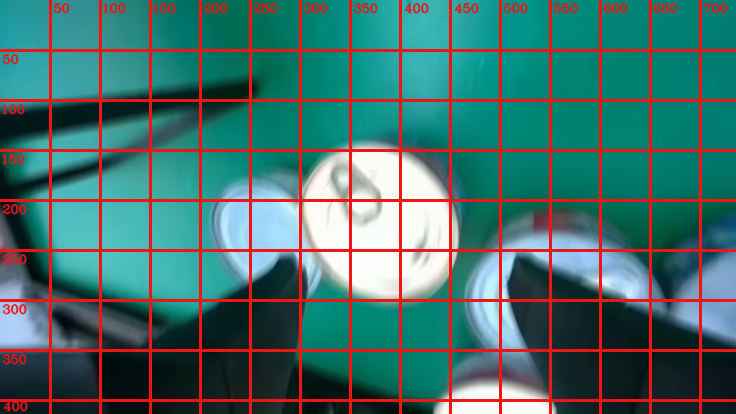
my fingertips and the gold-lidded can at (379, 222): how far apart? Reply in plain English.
Looks like 0.086 m.
